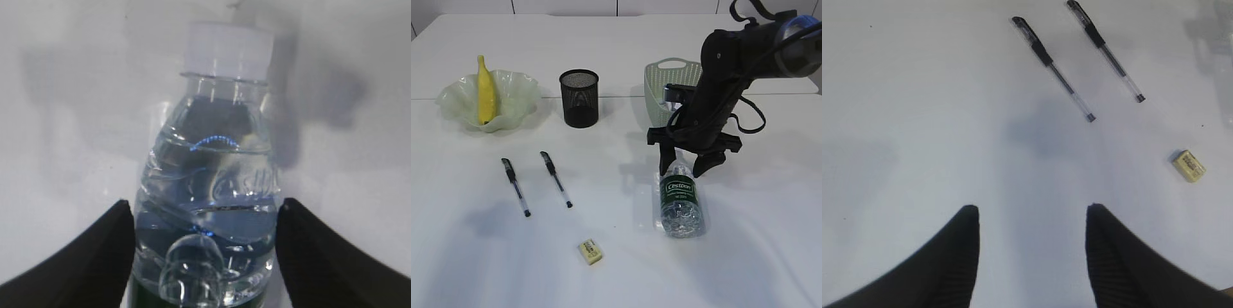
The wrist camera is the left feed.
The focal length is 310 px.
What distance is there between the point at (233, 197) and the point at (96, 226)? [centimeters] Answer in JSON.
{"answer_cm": 5.5}

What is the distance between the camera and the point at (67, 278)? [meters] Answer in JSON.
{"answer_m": 0.070}

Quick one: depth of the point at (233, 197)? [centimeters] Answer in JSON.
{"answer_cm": 12.8}

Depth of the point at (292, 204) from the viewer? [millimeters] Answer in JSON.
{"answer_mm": 108}

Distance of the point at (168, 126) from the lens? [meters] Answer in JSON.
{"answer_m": 0.154}

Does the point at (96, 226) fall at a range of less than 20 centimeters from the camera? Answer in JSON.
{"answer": true}

